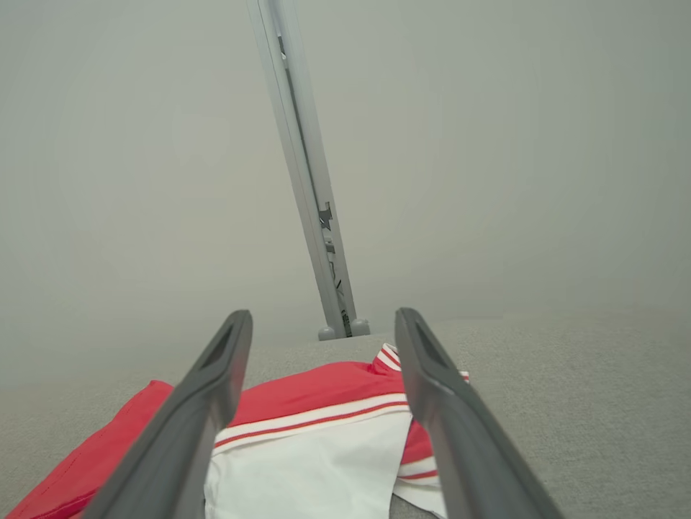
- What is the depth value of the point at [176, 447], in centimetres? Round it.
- 6 centimeters
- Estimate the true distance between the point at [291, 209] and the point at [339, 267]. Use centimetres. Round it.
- 15 centimeters
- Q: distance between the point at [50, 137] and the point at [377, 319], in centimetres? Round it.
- 75 centimeters
